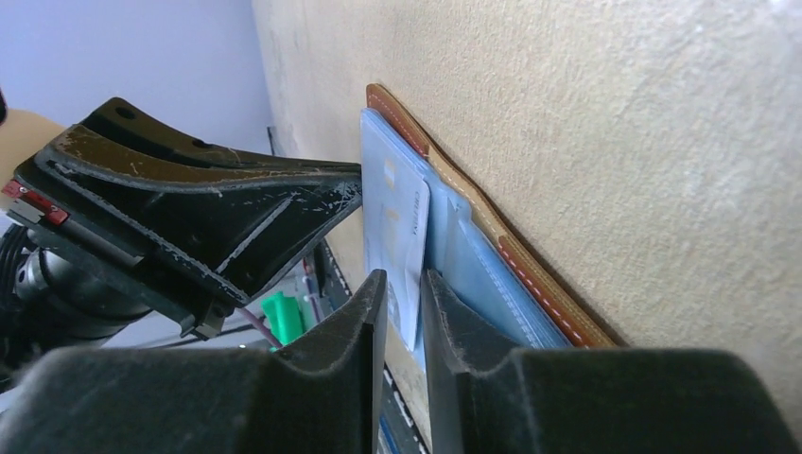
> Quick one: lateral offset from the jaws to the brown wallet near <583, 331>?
Approximately 3.6 cm to the right.
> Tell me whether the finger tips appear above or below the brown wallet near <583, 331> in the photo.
The finger tips appear above the brown wallet near <583, 331> in the photo.
